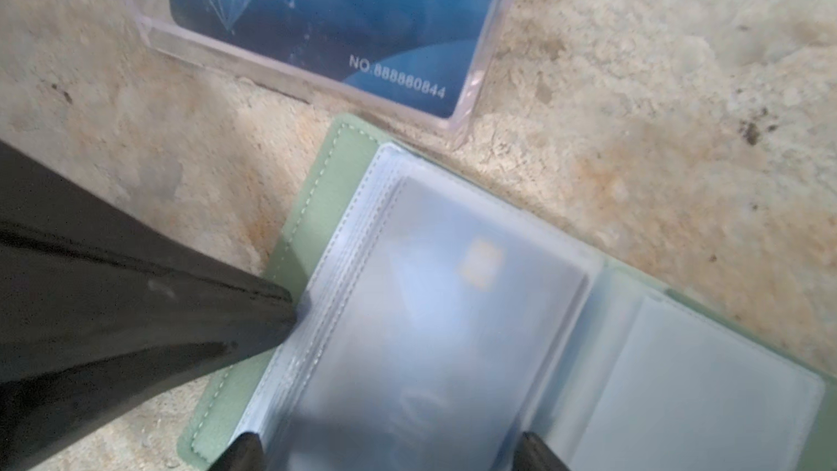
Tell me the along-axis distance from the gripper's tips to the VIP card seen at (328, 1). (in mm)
44 mm ahead.
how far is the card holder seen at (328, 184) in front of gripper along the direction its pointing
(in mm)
I'd say 38 mm.
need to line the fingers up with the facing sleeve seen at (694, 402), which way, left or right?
Right.
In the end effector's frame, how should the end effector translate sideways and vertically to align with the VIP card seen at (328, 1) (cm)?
The alignment correction needed for the VIP card seen at (328, 1) in the tool frame is 1.1 cm left and 9.6 cm up.
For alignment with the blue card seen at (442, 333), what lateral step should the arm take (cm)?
For the blue card seen at (442, 333): 1.8 cm right.
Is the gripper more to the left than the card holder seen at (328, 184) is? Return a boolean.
false
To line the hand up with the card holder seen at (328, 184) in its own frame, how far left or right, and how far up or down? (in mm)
To center the card holder seen at (328, 184) on the tool axis, the gripper moves 13 mm left and 54 mm up.
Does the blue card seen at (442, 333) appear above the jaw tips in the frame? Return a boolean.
True.
